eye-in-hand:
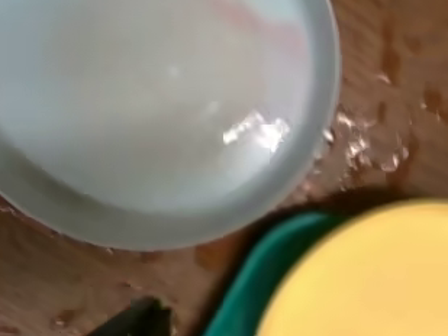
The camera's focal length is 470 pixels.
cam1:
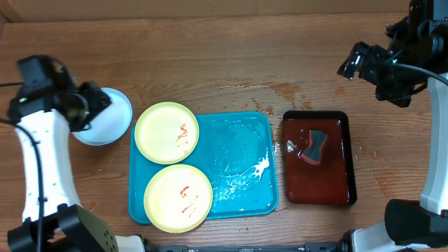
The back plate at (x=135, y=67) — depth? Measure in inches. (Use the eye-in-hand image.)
It's roughly 10 in from the lens.
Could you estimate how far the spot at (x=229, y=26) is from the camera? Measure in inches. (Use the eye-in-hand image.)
Around 10 in.
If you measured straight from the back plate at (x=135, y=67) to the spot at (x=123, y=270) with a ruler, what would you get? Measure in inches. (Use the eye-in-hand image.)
Looks like 4 in.
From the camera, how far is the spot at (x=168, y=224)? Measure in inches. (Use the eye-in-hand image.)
Approximately 10 in.
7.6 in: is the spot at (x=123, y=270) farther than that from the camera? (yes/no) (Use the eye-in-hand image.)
yes
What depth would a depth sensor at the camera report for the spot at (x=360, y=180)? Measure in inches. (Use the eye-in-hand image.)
I'd say 11 in.
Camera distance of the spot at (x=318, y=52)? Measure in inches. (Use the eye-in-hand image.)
The depth is 10 in.
